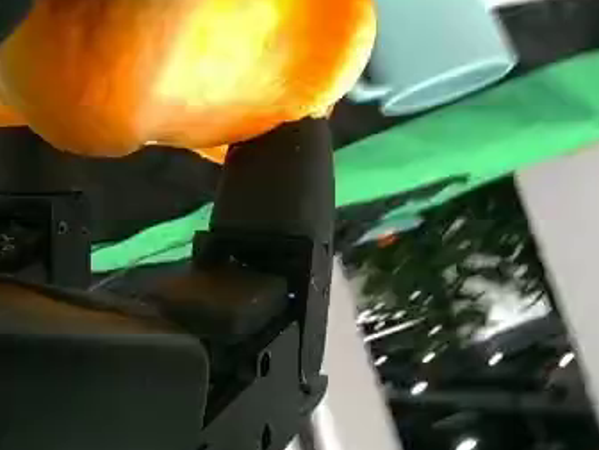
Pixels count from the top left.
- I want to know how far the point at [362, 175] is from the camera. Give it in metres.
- about 0.832 m
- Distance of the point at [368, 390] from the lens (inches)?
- about 95.6 in
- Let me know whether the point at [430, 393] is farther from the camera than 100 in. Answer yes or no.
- yes
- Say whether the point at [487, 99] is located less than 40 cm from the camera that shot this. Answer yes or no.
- no
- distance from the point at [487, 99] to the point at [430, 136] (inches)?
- about 3.4 in
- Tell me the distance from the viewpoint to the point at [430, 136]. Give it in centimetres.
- about 84.6 cm
